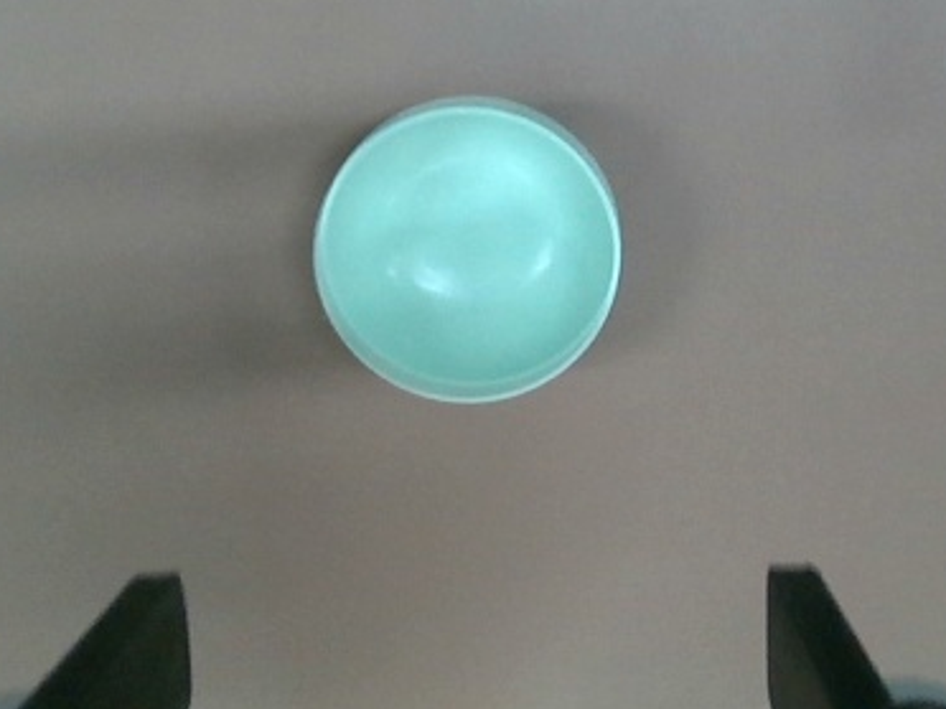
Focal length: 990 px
[request] Set the gripper width for the green bowl at (466,227): how wide is it in centimeters? Roughly is fine. Number only.
[reply] 14
[request] How much distance separates the camera from the green bowl at (466,227) in centimeters? Roughly is fine. Number only.
[reply] 46
